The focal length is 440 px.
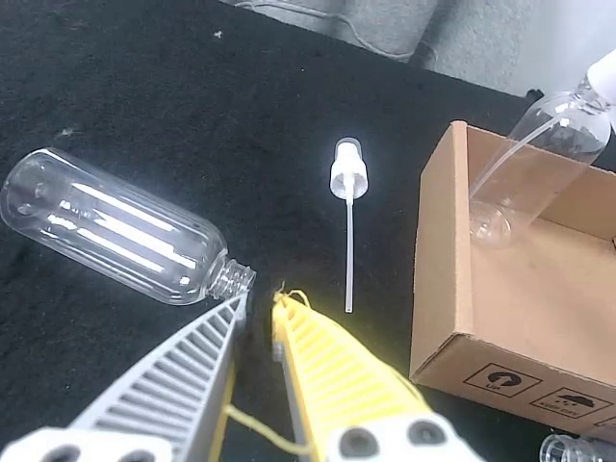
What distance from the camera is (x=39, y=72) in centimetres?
28.9

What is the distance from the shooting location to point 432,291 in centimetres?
20.9

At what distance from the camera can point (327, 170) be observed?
0.29 metres

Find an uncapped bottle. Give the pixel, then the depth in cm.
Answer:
(116,232), 19.7 cm

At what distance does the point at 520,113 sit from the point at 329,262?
25.7 cm

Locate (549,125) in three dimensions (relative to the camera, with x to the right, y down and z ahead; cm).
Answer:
(13.0, -5.1, 22.7)

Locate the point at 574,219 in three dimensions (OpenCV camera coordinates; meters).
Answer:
(0.192, -0.004, 0.304)

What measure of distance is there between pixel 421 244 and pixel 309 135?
112mm

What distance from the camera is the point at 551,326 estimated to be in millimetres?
246

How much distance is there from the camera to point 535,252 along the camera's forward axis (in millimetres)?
281

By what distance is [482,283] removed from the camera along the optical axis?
0.839 ft

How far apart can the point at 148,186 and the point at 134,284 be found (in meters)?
0.07

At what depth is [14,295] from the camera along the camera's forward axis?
0.20 m

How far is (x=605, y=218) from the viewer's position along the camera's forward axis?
298mm

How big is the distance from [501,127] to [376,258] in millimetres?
197

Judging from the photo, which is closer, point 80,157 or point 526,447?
point 526,447

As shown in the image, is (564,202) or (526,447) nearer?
(526,447)
